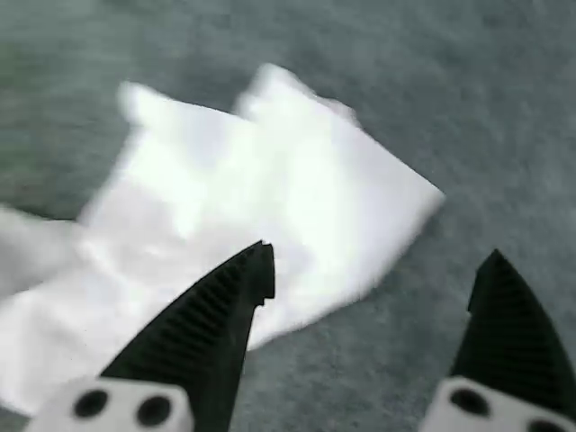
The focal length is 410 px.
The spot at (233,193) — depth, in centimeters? 23.0
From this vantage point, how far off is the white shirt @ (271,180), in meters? 0.229
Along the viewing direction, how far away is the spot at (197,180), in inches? 9.0
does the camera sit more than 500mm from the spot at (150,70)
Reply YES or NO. NO
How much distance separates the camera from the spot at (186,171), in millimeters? 227
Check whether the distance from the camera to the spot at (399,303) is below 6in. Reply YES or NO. NO
